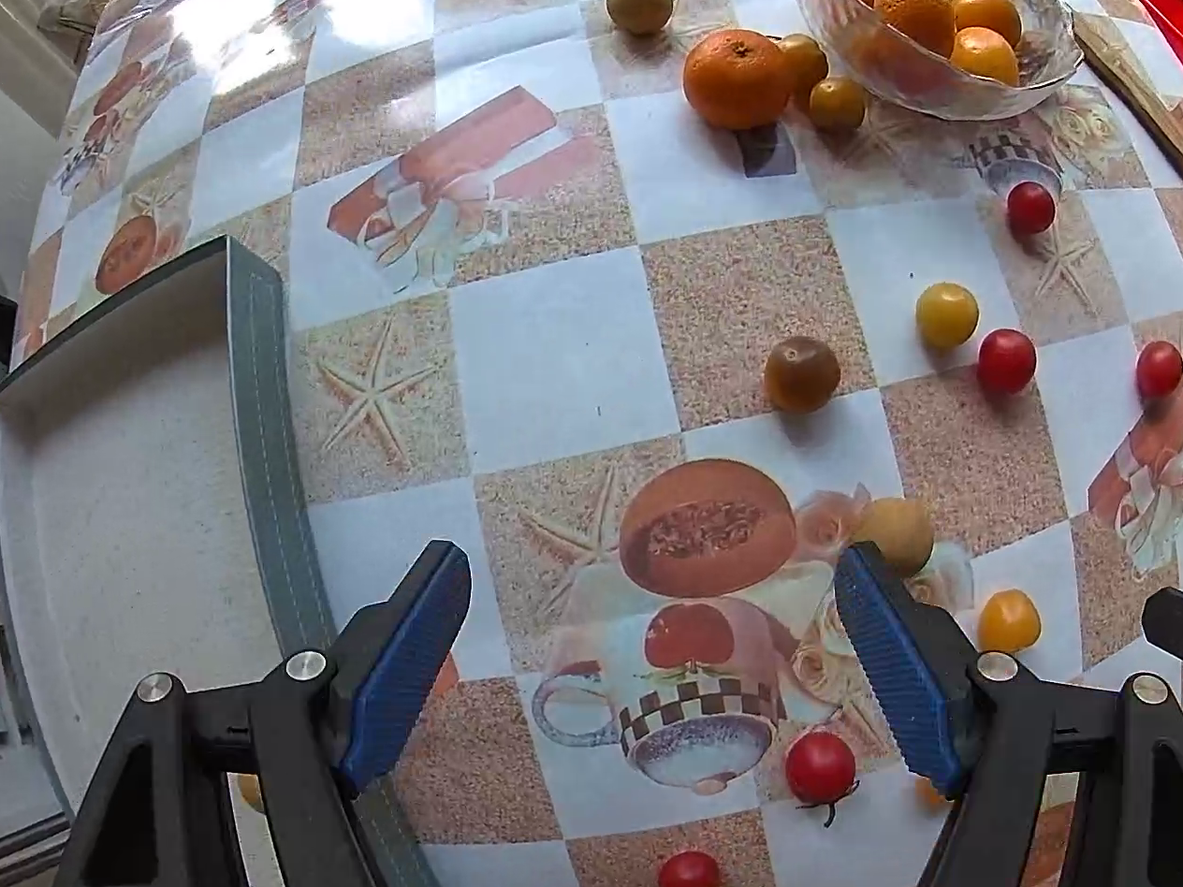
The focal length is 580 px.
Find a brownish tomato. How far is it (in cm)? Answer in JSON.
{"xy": [801, 373], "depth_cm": 15.9}
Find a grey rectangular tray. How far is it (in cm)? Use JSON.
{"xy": [263, 392], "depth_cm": 15.8}
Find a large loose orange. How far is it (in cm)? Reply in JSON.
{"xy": [736, 79], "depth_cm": 17.0}
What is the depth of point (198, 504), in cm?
16.6
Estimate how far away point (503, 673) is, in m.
0.16
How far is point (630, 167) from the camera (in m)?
0.19
